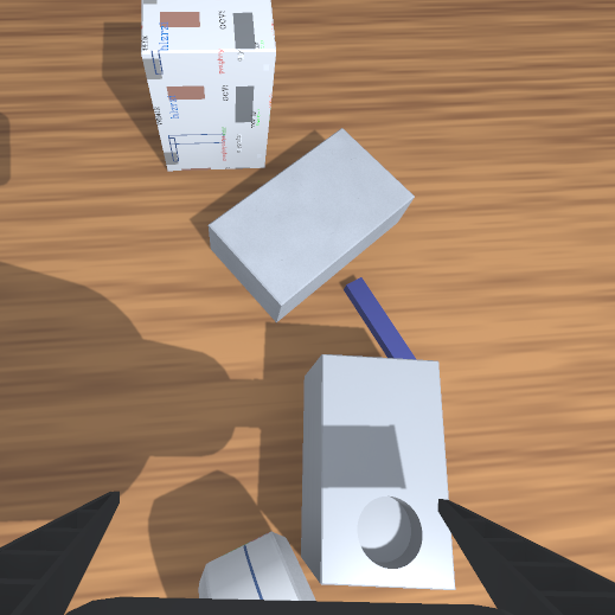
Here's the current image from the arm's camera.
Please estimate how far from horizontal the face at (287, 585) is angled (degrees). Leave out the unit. 48
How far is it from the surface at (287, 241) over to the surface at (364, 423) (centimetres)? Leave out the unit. 9.5
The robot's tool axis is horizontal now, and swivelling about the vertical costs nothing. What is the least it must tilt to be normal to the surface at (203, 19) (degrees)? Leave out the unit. 90
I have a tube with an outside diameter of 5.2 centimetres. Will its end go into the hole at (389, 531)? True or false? False.
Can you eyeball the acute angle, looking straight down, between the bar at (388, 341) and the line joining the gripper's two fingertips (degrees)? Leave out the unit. 59
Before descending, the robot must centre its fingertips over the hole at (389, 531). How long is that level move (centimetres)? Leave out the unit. 4.4
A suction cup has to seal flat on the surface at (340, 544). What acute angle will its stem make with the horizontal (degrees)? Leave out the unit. 90
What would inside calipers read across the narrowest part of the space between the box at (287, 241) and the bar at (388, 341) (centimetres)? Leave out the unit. 0.9
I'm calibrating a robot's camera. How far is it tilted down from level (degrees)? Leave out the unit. 70
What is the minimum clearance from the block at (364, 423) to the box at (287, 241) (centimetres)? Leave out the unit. 3.1
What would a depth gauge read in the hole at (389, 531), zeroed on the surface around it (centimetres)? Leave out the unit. 1.2
